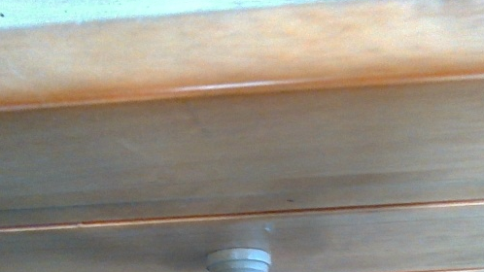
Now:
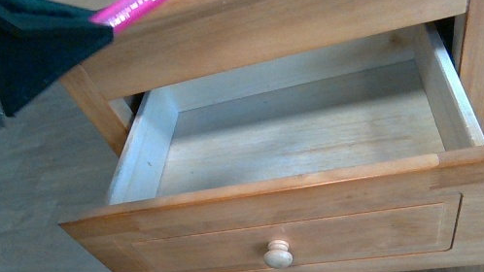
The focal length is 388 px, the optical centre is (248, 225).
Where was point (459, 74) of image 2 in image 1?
out of view
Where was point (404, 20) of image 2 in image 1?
out of view
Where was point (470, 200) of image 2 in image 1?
out of view
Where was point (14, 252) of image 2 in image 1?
out of view
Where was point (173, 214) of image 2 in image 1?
out of view
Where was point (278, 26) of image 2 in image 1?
out of view
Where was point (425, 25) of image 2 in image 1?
out of view
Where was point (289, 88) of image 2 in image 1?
out of view
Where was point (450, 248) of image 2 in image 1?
out of view
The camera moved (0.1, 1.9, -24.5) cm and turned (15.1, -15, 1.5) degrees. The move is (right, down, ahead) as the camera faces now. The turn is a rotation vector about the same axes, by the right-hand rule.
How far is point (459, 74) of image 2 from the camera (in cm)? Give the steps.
Same point in image 1: out of view, so can't triangulate
Depth by eye ≈ 38.2 cm
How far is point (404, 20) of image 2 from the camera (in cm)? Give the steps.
Same point in image 1: out of view, so can't triangulate
Depth by eye ≈ 34.1 cm
